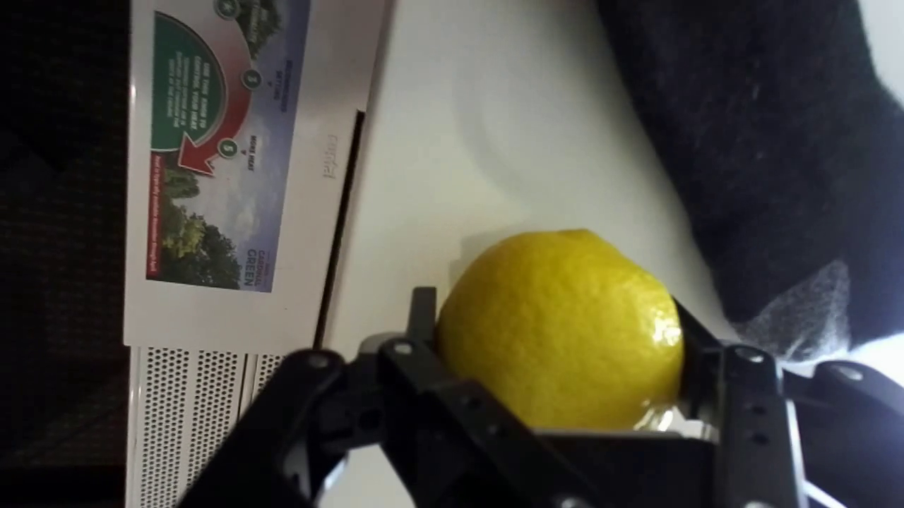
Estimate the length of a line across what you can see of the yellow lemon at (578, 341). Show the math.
Actual span ≈ 6.2 cm
Endpoints: (470, 263), (665, 405)
Span in pixels = √((665 - 470)² + (405 - 263)²) = 241 px
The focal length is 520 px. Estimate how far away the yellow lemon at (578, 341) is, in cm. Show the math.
Depth = focal length · actual span / span in pixels = 520 · 6.2 / 241 = 13.4 cm
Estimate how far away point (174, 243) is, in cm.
32.3
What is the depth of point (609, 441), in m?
0.095
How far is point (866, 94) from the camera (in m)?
0.159
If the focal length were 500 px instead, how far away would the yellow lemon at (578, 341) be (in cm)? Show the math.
Depth = focal length · actual span / span in pixels = 500 · 6.2 / 241 = 12.9 cm
